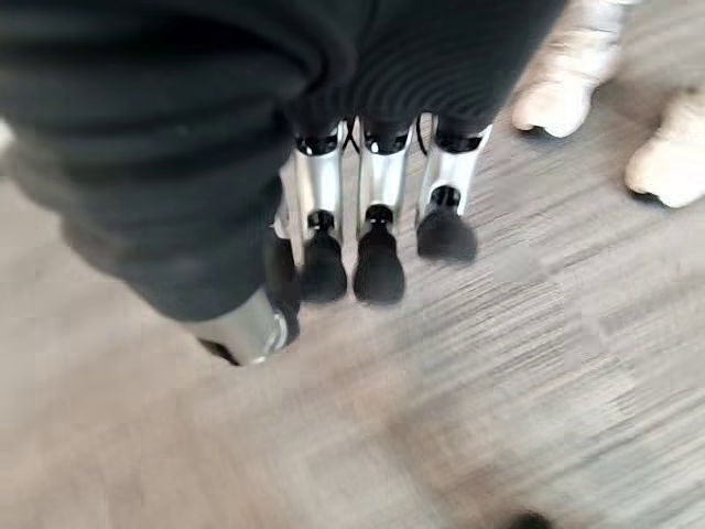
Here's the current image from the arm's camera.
Going straight from the surface at x=208, y=374 to the surface at x=488, y=481 covers 18.8 inches.
The depth at the surface at x=575, y=282 is 21.8 inches.
Of the two, the surface at x=208, y=374 and the surface at x=488, y=481, the farther is the surface at x=208, y=374.
The surface at x=519, y=299 lies at roughly 22.1 inches from the camera.
The surface at x=484, y=314 lies at roughly 22.3 inches from the camera.
The Euclidean distance from the surface at x=519, y=299 to the surface at x=484, y=314 measures 2.4 inches.
